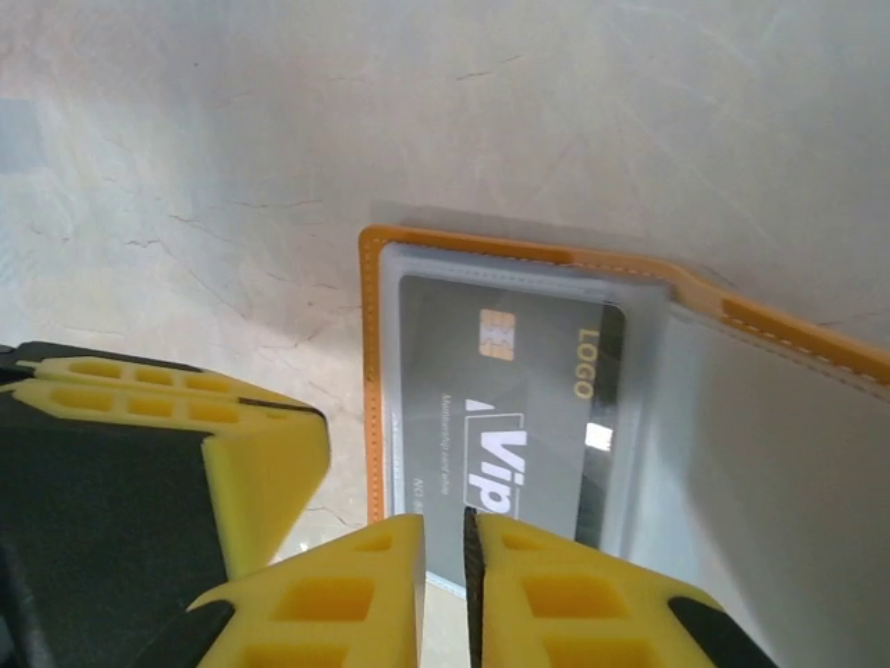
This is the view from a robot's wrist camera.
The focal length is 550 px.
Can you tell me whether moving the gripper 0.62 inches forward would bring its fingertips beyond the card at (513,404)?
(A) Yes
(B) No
B
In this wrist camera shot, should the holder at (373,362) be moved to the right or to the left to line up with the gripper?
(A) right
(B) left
A
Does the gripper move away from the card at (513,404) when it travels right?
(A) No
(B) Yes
A
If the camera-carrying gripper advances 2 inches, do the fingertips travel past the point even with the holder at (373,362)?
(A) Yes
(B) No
B
